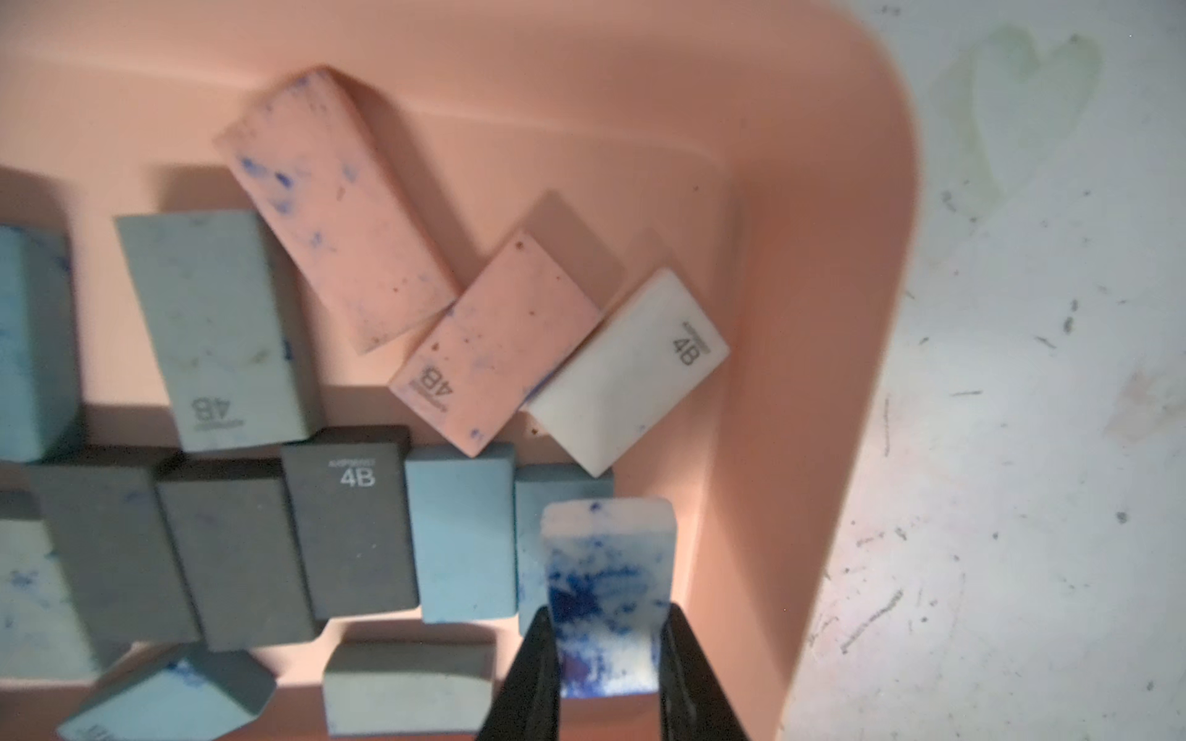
The z-distance from the camera to the blue-stained white eraser seen at (607, 538) is 2.9 inches.
Lengthwise, the blue-stained white eraser seen at (607, 538) comes in at around 1.5 inches.
The blue-stained white eraser seen at (607, 538) is approximately 0.9 inches in width.
